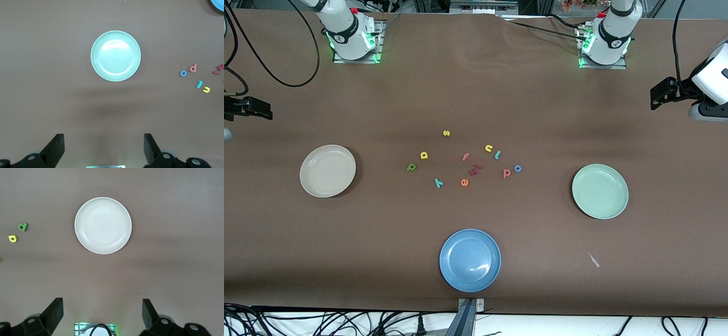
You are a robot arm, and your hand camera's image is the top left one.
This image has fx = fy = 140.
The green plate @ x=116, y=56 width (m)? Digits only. 0.199
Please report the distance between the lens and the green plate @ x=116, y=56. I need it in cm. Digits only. 55.4
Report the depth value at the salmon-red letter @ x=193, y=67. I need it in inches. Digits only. 22.3
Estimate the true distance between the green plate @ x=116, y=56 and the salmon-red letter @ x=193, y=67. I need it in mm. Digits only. 329
